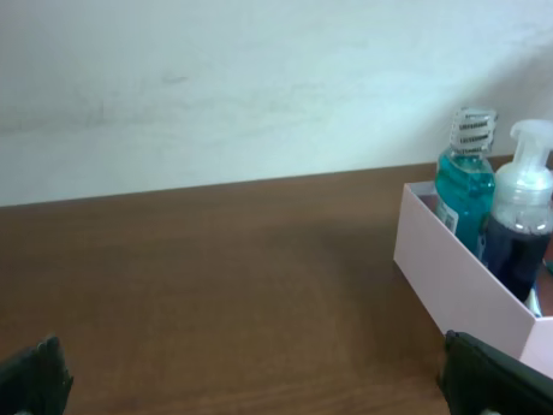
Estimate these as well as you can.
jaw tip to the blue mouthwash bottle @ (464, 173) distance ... 288 mm
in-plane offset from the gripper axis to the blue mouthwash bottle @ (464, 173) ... right by 169 mm and down by 36 mm
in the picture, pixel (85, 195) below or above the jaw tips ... above
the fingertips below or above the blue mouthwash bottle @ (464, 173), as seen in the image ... below
